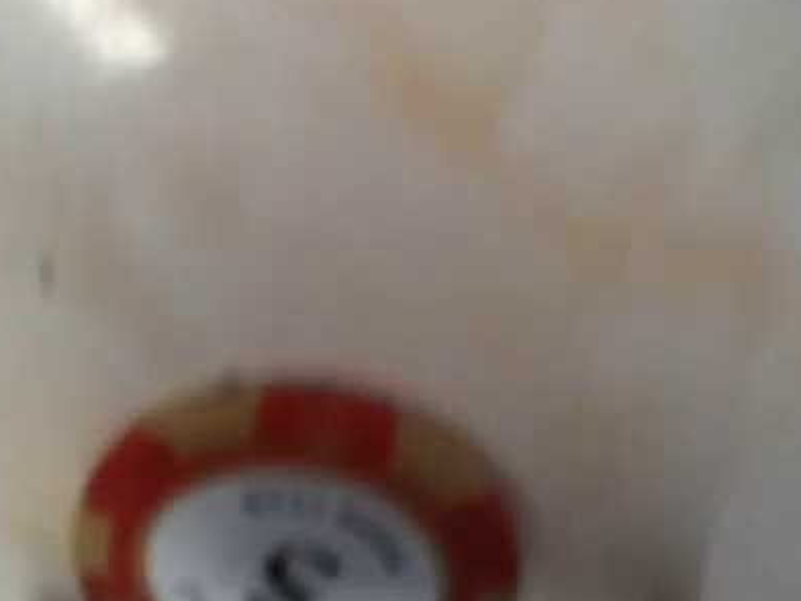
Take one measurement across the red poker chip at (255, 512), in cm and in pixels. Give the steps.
Physical span ≈ 3.8 cm
Opposite edges: (78, 512), (507, 512)
Apparent span = 507 − 78 = 429 px
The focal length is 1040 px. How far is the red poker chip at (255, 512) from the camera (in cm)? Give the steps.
Depth = focal length × physical span / apparent span = 1040 × 3.8 / 429 = 9.2 cm
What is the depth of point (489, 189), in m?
0.074
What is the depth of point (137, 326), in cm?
8.1
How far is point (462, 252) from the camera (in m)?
0.076
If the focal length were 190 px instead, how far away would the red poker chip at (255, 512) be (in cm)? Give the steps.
Depth = focal length × physical span / apparent span = 190 × 3.8 / 429 = 1.7 cm
